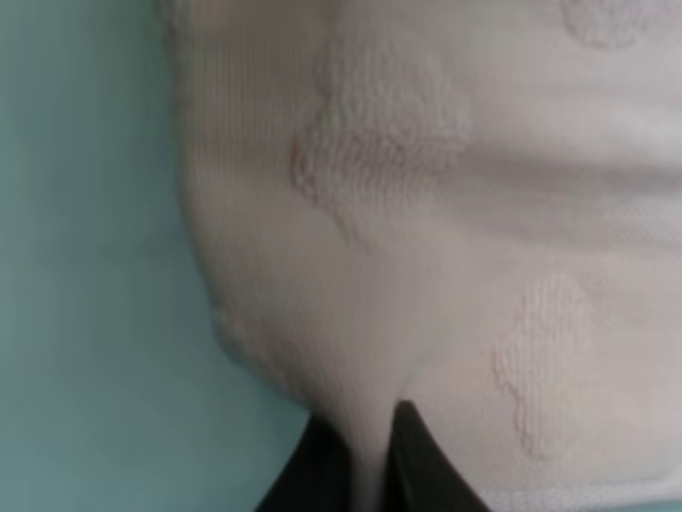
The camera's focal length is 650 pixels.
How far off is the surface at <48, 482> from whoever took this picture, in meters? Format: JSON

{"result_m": 0.170}

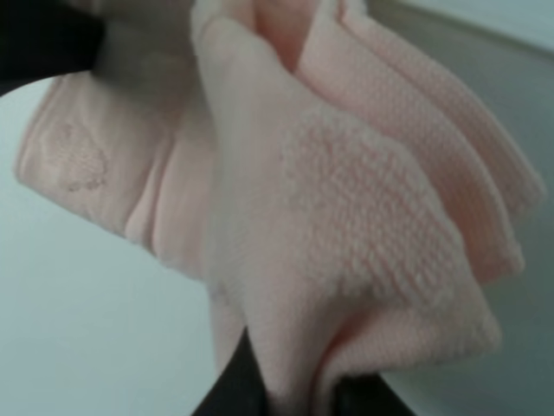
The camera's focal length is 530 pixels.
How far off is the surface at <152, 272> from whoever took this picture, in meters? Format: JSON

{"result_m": 0.223}

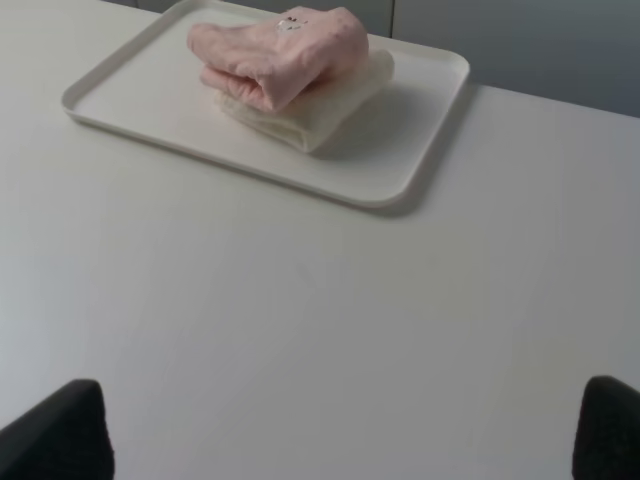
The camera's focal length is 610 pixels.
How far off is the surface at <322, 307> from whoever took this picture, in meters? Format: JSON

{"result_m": 0.455}

